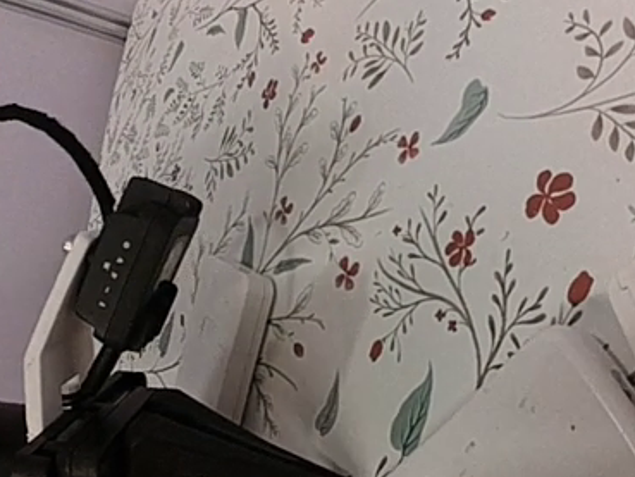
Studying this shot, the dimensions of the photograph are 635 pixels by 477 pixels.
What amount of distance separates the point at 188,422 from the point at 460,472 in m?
0.10

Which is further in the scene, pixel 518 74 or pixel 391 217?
pixel 391 217

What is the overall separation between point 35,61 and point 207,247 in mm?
517

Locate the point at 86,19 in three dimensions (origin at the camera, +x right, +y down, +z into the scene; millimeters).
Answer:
(-315, -296, 721)

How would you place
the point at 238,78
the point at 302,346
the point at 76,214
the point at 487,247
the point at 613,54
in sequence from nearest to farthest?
1. the point at 613,54
2. the point at 487,247
3. the point at 302,346
4. the point at 238,78
5. the point at 76,214

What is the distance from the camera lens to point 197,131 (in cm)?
40.2

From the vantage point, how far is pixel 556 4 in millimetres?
170

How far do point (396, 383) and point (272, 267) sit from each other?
102mm

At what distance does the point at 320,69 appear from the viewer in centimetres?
28.0

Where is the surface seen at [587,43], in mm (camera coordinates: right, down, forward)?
(80, -60, 158)

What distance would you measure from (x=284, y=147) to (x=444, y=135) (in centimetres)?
11.1

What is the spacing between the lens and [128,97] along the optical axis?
1.973 ft

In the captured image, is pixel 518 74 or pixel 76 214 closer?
pixel 518 74

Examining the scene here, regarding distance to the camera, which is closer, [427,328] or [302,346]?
[427,328]

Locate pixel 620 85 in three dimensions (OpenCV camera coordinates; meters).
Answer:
(0.084, -0.045, 0.146)

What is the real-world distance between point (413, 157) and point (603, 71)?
7.9 centimetres

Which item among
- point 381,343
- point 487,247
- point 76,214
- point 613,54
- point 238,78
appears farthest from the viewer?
point 76,214

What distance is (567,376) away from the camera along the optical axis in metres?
0.12

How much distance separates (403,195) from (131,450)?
128 mm

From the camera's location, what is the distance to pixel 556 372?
0.13m

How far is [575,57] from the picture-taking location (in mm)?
161

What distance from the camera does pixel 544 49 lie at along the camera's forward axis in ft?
0.56

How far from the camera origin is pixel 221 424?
202mm
